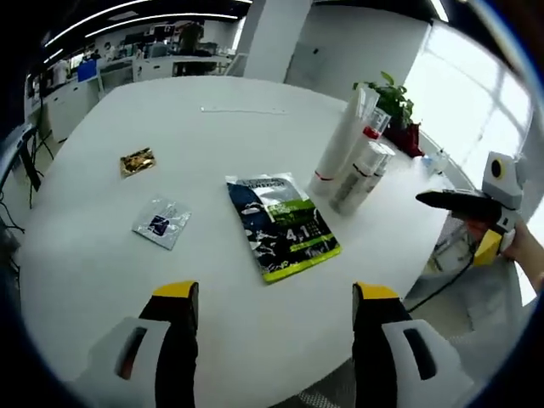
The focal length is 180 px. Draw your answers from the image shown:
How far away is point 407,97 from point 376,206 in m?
2.37

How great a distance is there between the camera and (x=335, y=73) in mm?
2281

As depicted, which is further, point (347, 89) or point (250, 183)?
point (347, 89)

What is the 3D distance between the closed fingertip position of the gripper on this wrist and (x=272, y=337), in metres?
0.08

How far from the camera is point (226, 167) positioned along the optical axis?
281mm

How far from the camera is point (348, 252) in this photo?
23.3 centimetres

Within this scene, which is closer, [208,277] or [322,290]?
[208,277]

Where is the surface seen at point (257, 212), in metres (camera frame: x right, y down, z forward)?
(-0.024, 0.012, 0.232)

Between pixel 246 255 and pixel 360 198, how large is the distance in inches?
7.85

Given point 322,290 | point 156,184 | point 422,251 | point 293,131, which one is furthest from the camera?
point 293,131

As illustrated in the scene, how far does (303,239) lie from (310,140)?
0.998 feet

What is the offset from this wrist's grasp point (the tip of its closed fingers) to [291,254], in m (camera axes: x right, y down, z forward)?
(0.021, 0.010, 0.082)

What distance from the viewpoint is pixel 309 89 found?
2.81 metres

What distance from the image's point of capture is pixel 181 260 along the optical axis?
0.542 feet

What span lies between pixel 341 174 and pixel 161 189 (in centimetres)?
26.8

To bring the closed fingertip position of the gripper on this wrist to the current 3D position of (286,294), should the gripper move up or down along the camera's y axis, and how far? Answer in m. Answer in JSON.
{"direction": "down", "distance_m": 0.046}

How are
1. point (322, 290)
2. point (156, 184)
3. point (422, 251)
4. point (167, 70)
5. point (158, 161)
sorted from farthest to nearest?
point (167, 70), point (422, 251), point (158, 161), point (156, 184), point (322, 290)

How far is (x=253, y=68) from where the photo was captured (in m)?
2.16

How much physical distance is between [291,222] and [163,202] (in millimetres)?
174

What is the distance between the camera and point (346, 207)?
273mm

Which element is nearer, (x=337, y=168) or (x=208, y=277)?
(x=208, y=277)

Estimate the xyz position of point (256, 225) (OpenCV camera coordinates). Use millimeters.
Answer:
(-24, 27, 219)

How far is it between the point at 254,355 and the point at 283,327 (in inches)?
1.65

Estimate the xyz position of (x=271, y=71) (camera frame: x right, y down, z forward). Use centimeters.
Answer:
(-6.9, -211.6, 232.8)

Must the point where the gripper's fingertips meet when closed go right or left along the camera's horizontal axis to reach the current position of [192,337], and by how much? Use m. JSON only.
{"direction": "left", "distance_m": 0.037}

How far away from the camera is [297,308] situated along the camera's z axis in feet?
0.55

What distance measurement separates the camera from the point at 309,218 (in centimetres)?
25.2
